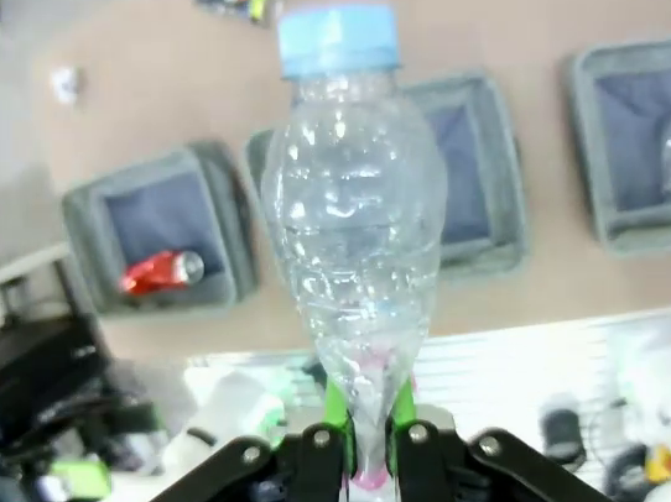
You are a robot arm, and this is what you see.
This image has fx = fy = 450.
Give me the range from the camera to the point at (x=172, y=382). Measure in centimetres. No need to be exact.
200
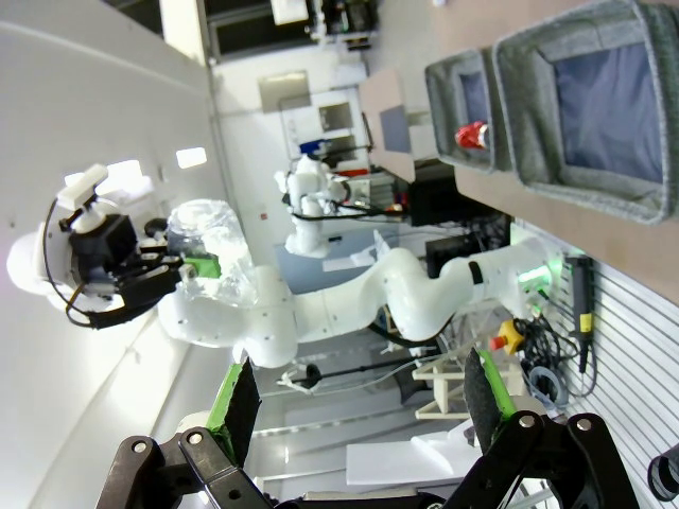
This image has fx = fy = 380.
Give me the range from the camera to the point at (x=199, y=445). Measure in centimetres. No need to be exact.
9
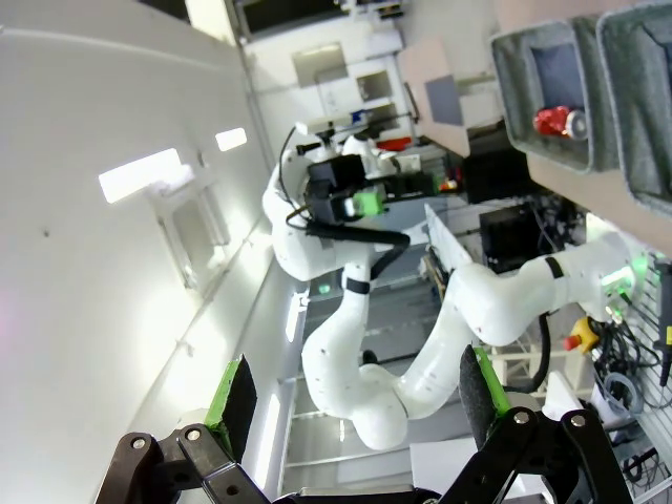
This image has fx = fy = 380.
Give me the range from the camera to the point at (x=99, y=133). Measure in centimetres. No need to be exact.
193
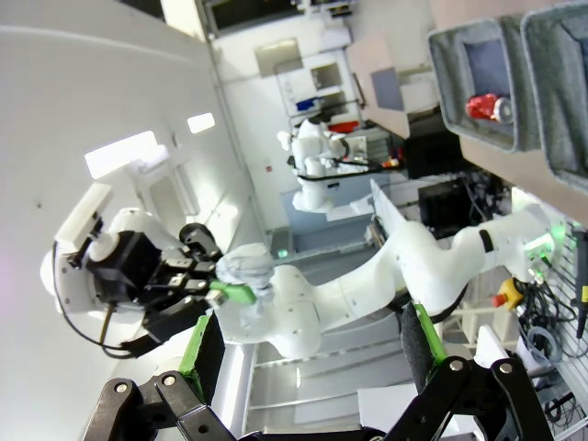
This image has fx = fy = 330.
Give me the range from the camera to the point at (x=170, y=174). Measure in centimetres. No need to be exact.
304
